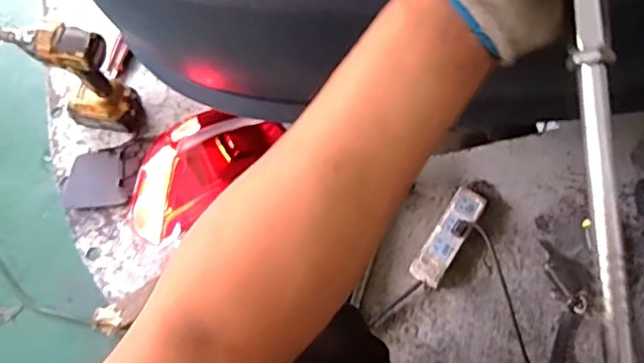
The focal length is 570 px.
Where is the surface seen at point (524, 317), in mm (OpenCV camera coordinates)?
(318, 214, 894)

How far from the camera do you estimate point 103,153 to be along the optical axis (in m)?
1.016

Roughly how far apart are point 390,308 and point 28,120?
4.321ft

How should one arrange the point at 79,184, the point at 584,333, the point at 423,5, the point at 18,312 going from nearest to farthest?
the point at 423,5
the point at 584,333
the point at 79,184
the point at 18,312

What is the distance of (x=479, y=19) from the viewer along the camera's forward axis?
0.308 m

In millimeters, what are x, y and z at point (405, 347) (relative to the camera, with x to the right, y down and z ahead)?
(130, 258, 887)

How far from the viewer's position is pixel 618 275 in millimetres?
312

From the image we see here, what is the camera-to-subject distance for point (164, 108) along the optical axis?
41.51 inches

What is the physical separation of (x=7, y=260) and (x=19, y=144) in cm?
34.9

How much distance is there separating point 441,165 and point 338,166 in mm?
705

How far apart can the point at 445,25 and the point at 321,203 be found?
117 millimetres

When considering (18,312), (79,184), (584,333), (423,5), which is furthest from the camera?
(18,312)

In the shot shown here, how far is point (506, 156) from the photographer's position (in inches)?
39.23

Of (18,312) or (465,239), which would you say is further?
(18,312)

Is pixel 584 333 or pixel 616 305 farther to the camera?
pixel 584 333

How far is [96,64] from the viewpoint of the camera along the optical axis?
851 mm

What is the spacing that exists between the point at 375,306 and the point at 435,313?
0.095 metres

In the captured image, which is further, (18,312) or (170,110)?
(18,312)

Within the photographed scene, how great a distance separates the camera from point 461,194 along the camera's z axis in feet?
3.109

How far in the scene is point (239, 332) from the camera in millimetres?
314

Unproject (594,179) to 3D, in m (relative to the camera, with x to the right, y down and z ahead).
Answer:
(0.152, -0.001, 0.318)

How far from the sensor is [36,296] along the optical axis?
4.875 feet

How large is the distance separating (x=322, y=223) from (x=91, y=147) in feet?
2.738
